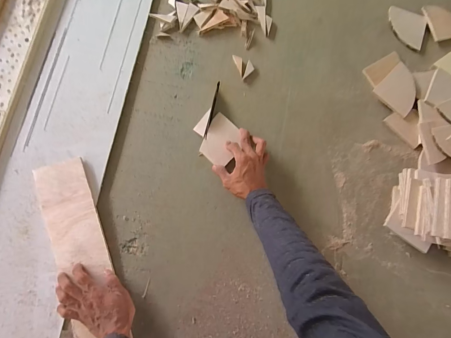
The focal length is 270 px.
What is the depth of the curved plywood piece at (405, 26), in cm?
70.6
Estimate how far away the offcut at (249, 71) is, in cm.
65.9
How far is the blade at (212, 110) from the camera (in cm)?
64.3
